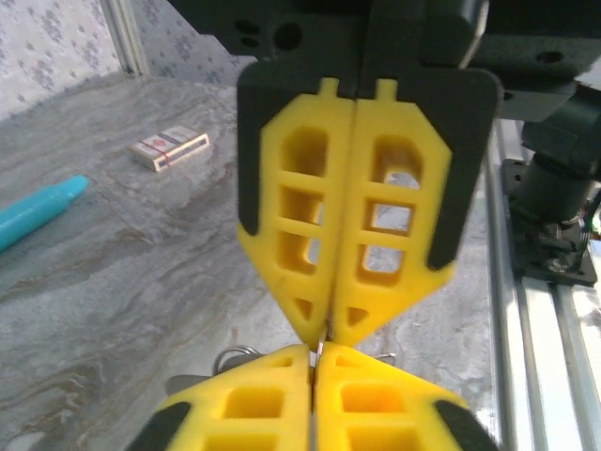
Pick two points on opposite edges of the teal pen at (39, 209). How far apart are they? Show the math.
Real size ≈ 3.1 cm
Opposite edges: (31, 195), (47, 221)
Size in the image = √((47 − 31)² + (221 − 195)²) = 31 px
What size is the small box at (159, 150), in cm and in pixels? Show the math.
Real size ≈ 8.5 cm
Opposite edges: (138, 161), (196, 132)
Size in the image = √((196 − 138)² + (161 − 132)²) = 65 px
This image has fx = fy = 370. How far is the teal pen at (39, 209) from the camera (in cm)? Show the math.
Depth = focal length × real size / size in the image = 370 × 3.1 / 31 = 37.0 cm
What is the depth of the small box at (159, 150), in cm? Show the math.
Depth = focal length × real size / size in the image = 370 × 8.5 / 65 = 48.4 cm
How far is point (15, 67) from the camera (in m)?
0.593
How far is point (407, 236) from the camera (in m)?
0.079
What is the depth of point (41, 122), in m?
0.574
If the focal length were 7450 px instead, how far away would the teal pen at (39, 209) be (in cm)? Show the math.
Depth = focal length × real size / size in the image = 7450 × 3.1 / 31 = 745.0 cm
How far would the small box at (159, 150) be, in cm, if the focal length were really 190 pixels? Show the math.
Depth = focal length × real size / size in the image = 190 × 8.5 / 65 = 24.8 cm
